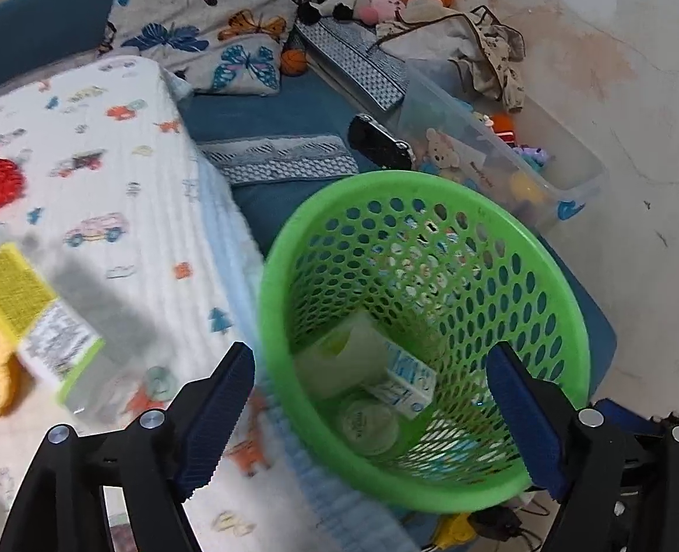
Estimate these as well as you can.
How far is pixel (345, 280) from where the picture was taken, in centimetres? 38.3 centimetres, roughly.
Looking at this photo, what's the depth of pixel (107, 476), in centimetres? Maybe 6.2 centimetres.
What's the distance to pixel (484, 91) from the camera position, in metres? Around 0.749 metres.
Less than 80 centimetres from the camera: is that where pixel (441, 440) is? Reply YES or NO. YES
